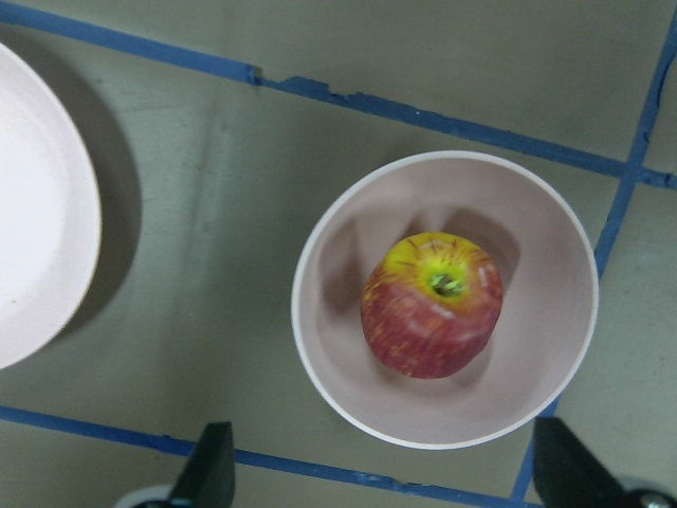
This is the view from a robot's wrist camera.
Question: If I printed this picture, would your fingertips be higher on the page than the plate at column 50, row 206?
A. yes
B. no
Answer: B

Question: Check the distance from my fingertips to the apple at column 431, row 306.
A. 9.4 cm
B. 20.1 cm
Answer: A

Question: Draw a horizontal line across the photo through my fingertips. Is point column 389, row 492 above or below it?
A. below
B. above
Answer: A

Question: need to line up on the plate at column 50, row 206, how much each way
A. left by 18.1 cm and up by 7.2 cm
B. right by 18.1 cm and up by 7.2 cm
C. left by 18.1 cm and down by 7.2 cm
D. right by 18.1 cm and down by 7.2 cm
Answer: A

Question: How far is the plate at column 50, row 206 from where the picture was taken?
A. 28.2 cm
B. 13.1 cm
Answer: A

